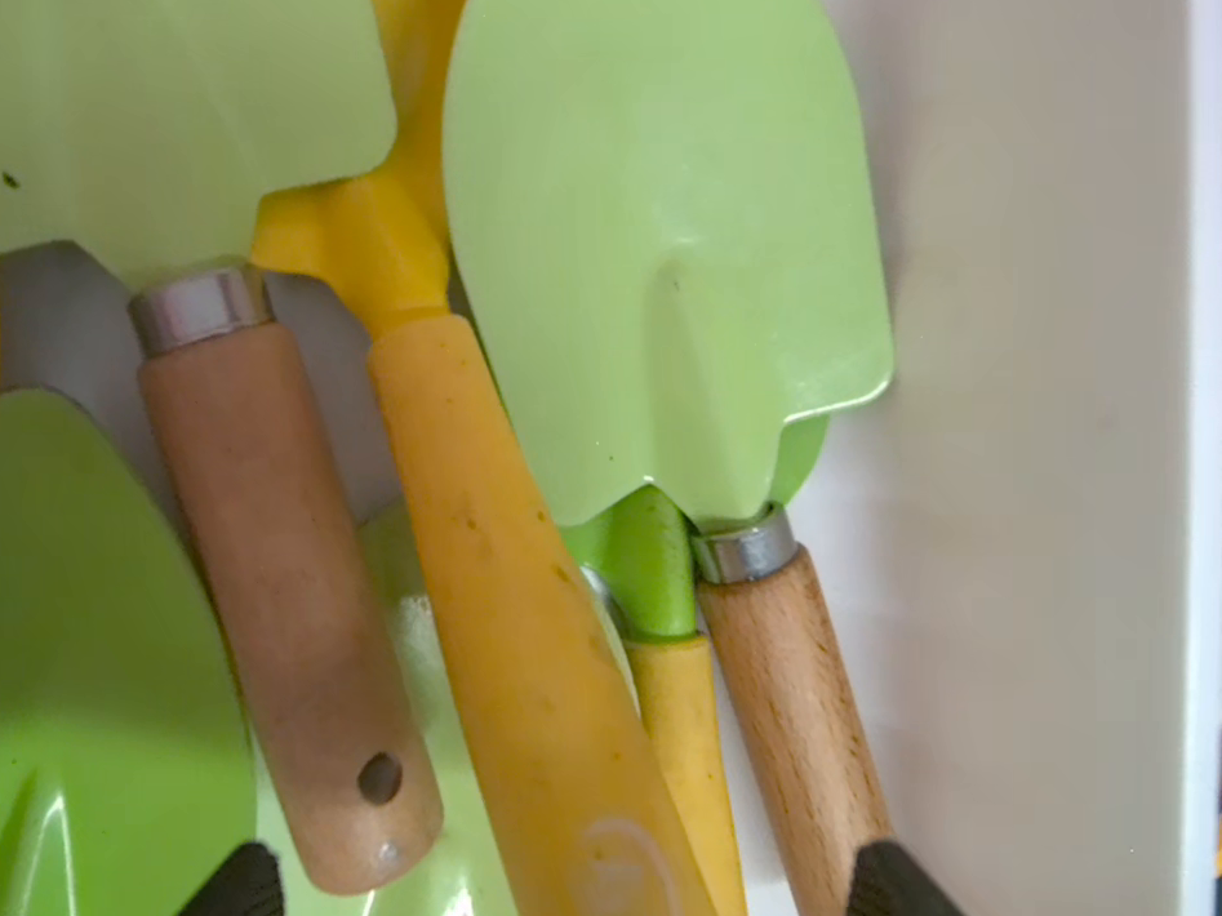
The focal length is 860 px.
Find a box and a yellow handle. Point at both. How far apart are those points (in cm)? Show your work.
Box: at (1051, 250), depth ≈ 12.8 cm
Yellow handle: at (528, 652), depth ≈ 11.1 cm
Offset across the image ≈ 9.2 cm
Depth offset = 12.8 - 11.1 = 1.7 cm
Straight-line distance = √(offset across the image² + depth offset²) = √(9.2² + 1.7²) = 9.4 cm
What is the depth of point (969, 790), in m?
0.15
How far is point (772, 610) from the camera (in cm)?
15.0
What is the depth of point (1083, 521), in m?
0.13
